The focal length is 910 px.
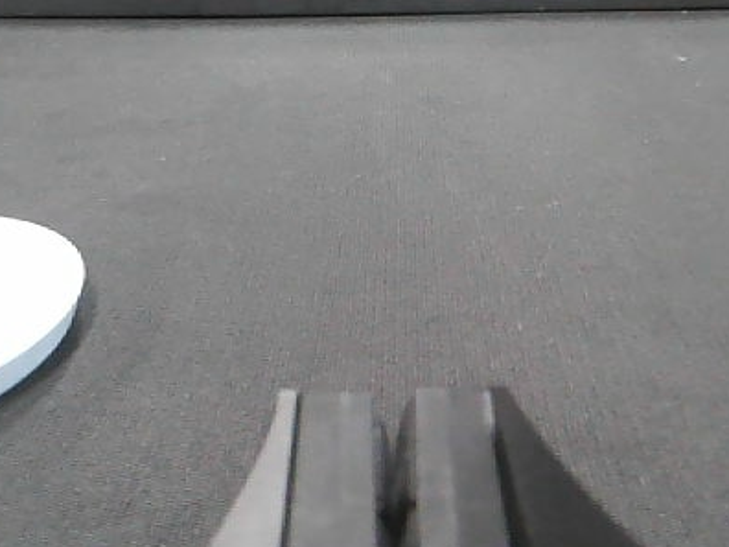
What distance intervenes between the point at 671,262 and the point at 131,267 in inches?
10.94

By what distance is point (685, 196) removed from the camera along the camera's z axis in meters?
0.532

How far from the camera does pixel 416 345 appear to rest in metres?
0.404

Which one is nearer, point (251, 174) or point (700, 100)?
point (251, 174)

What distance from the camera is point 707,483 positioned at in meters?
0.325

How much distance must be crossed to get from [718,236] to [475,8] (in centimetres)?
52.1

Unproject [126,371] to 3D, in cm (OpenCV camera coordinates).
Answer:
(-10.1, 4.1, 39.5)

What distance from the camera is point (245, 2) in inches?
36.96

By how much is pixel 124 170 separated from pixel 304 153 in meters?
0.118

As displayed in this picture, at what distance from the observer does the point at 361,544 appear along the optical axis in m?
0.088

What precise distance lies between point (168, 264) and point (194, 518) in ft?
0.621

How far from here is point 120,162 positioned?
0.605 m

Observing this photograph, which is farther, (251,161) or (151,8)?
(151,8)

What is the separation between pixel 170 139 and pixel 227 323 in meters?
0.258

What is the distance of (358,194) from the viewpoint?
21.68 inches

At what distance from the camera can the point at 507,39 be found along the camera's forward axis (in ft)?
2.753

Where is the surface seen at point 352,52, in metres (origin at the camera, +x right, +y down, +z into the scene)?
(-0.011, -0.203, 0.821)

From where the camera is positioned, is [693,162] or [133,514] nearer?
[133,514]

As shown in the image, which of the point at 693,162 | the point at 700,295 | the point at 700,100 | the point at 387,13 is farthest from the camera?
the point at 387,13

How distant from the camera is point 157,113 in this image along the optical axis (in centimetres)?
69.1

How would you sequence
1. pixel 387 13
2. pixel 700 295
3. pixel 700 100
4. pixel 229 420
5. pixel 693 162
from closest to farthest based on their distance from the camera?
pixel 229 420, pixel 700 295, pixel 693 162, pixel 700 100, pixel 387 13

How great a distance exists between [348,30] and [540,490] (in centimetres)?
83.9

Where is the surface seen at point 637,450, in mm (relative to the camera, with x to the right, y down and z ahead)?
(101, 65, 340)
